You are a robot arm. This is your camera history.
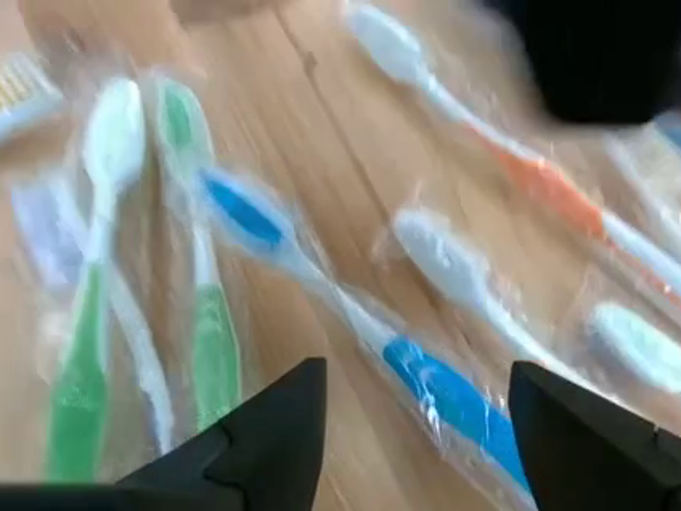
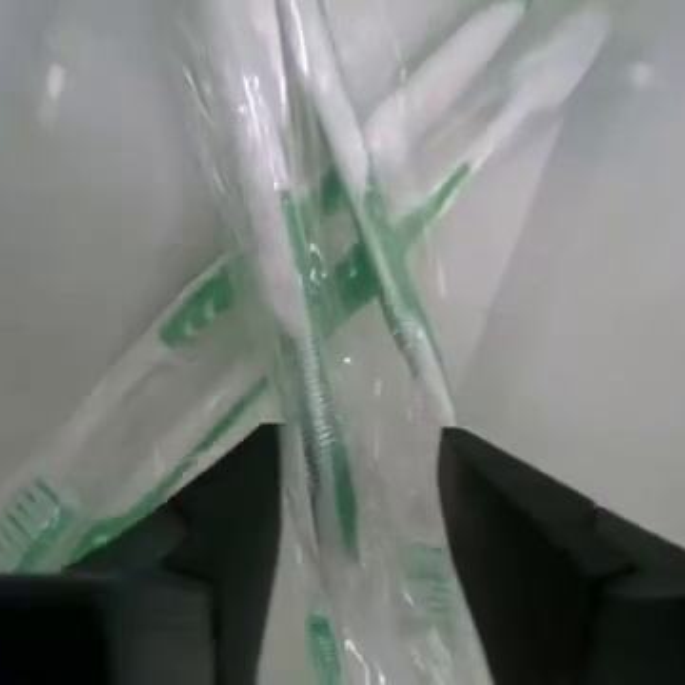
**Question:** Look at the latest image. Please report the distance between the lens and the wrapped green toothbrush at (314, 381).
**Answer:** 5.2 inches.

